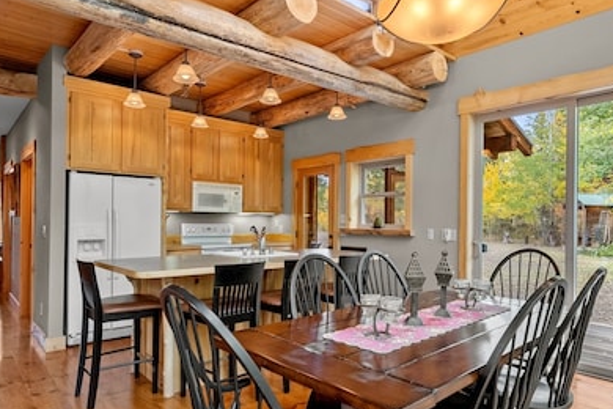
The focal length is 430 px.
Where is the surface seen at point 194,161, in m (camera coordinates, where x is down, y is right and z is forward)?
(-0.55, -1.45, 5.62)

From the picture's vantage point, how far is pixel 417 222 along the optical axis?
4484 mm

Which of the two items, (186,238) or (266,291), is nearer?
(266,291)

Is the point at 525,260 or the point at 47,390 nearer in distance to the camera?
the point at 47,390

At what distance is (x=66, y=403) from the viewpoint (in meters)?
2.83

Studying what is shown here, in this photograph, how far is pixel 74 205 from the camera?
13.7 ft

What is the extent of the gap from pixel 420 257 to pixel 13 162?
19.2 feet

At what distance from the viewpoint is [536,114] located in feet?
12.3

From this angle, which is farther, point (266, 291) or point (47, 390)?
point (266, 291)

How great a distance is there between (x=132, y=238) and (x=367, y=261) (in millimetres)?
2798

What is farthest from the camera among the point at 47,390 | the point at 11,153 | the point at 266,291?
the point at 11,153

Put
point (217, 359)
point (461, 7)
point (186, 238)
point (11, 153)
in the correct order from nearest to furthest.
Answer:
point (217, 359), point (461, 7), point (186, 238), point (11, 153)

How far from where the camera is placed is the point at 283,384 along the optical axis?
302 centimetres

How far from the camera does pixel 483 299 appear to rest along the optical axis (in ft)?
8.54

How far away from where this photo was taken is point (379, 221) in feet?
16.5

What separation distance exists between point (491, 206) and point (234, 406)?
11.4 feet

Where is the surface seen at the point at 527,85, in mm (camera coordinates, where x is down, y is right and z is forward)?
(-1018, 1914, 3650)

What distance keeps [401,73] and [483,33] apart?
0.79 m

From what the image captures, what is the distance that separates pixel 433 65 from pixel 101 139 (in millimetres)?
3347

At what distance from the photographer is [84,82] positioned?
432 centimetres

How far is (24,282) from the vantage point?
526cm

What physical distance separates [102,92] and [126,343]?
2.56 metres

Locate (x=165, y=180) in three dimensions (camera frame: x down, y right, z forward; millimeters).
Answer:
(-268, -1598, 4956)
